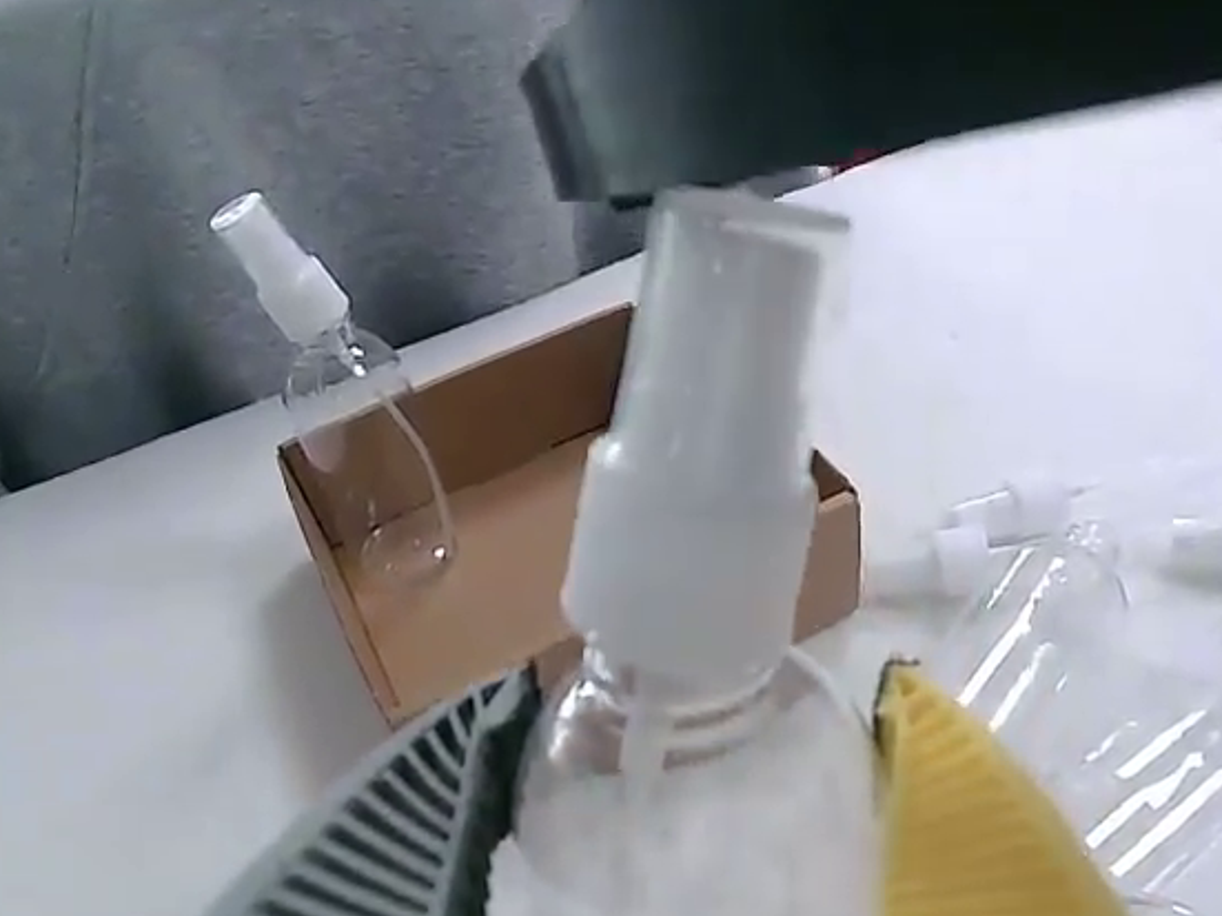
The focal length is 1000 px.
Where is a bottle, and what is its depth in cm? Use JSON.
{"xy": [391, 517], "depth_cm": 37.7}
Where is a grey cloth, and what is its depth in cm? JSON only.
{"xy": [120, 92], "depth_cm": 40.2}
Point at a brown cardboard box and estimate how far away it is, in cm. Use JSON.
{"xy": [504, 424], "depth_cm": 40.3}
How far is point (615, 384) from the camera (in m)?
0.42
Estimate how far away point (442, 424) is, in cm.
39.0
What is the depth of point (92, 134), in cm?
40.7
